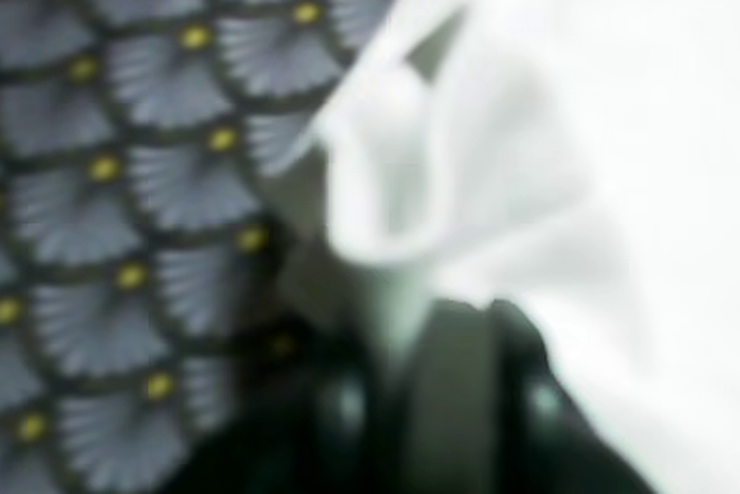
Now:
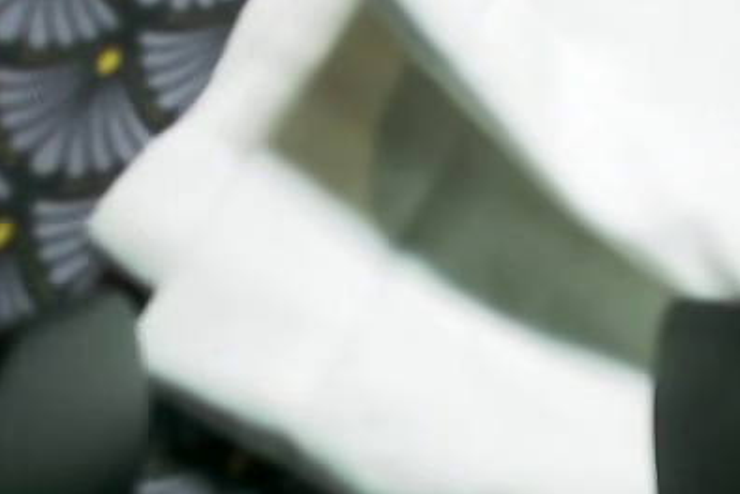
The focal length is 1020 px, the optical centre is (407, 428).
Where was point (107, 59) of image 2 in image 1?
[305, 11]
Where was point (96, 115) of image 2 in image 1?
[299, 54]
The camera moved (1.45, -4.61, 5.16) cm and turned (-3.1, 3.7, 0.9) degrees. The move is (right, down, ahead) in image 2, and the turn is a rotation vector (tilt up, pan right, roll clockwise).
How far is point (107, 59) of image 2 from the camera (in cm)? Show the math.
In image 1: (305, 11)
Lens distortion: small
Corrected for the turn = (305, 11) rotated by (3.1, -3.7, -0.9) degrees = (227, -57)
Parallax in x = 227 - 107 = 120 px
Pixels from centre = 227 - 407 = -180 px
Depth = (focal length * move right - pixels from centre * move ahead) / parallax = (1020 * 1.45 - (-180) * 5.16) / 120 = (1479 - (-928.8)) / 120 = 2407.8 / 120 = 20.1 cm
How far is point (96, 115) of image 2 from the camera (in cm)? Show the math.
In image 1: (299, 54)
Lens distortion: small
Corrected for the turn = (299, 54) rotated by (3.1, -3.7, -0.9) degrees = (222, -11)
Parallax in x = 222 - 96 = 126 px
Pixels from centre = 222 - 407 = -185 px
Depth = (focal length * move right - pixels from centre * move ahead) / parallax = (1020 * 1.45 - (-185) * 5.16) / 126 = (1479 - (-954.6)) / 126 = 2433.6 / 126 = 19.3 cm
